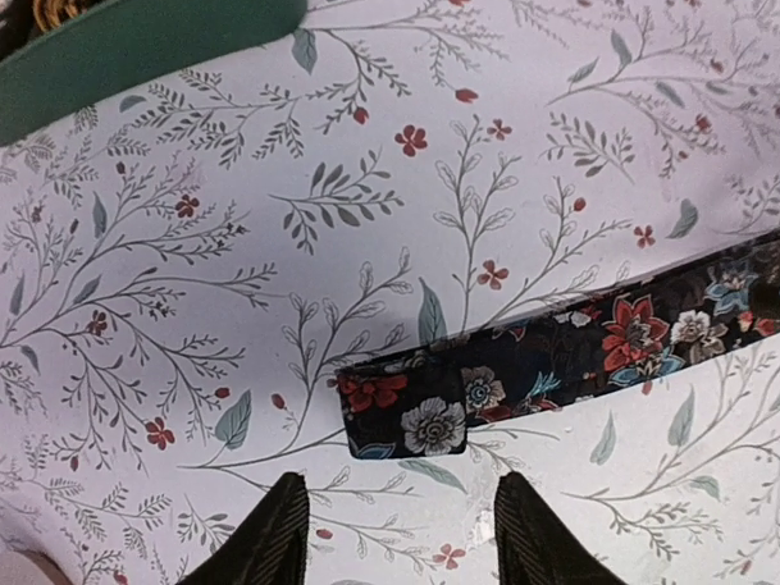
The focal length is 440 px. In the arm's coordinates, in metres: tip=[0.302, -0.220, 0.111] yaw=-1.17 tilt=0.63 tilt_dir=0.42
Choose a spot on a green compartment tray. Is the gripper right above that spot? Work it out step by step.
Green compartment tray: pixel (183, 18)
Where the gripper would land: (405, 438)
Gap right in the image ≈ -0.117 m
Gap up in the image ≈ 0.200 m
Image right, in the arm's axes = (cos(yaw), sin(yaw)) = (cos(-1.17), sin(-1.17)) = (0.390, -0.921)
Image up, in the arm's axes = (-sin(yaw), cos(yaw)) = (0.921, 0.390)
Move = gap right × image right + gap up × image up = -0.117 × (0.390, -0.921) + 0.200 × (0.921, 0.390) = (0.139, 0.186) m
Target = tip + move = (0.302, -0.220) + (0.139, 0.186) = (0.441, -0.034) m
Distance to move = √(0.139² + 0.186²) = 0.232 m
Lined up (within 0.02 m)? 0.232 ≥ 0.02, so no
